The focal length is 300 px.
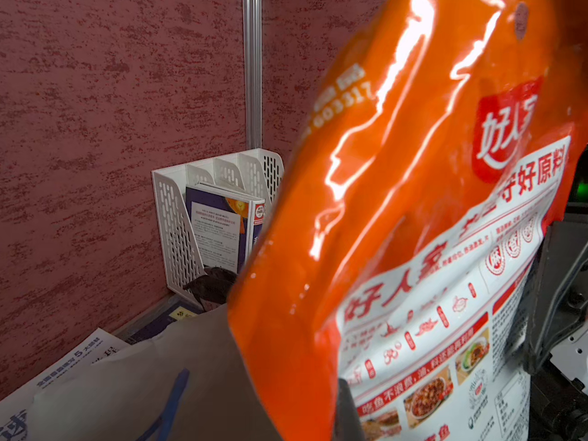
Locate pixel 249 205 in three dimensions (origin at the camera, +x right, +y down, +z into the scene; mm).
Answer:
(-84, -28, 616)

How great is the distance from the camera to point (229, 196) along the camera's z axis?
635 mm

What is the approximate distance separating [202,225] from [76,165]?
231 mm

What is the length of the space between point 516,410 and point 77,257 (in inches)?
25.96

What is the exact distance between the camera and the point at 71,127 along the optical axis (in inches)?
20.68

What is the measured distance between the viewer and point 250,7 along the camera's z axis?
0.779 metres

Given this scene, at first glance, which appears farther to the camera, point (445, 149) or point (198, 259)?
point (198, 259)

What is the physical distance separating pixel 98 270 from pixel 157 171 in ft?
0.682

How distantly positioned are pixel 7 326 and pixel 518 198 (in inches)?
27.01

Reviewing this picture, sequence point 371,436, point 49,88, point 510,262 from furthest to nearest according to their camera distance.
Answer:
point 49,88
point 510,262
point 371,436

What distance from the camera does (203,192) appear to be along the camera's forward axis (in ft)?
2.168

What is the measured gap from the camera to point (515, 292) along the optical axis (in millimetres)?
138

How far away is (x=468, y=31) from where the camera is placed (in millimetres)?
64

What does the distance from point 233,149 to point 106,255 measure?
1.304ft

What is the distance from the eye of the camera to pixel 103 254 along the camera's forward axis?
0.623 m

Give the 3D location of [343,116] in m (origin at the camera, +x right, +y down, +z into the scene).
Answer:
(0.010, -0.019, 0.060)

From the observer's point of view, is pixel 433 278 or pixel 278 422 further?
pixel 433 278

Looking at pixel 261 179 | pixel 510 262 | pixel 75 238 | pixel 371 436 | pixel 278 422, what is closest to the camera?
pixel 278 422

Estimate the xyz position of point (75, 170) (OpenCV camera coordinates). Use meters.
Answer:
(-0.356, -0.078, 0.543)

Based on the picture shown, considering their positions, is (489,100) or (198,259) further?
(198,259)

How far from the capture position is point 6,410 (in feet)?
1.622

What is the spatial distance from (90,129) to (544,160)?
62.6cm

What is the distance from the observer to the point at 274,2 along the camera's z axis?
77.3cm
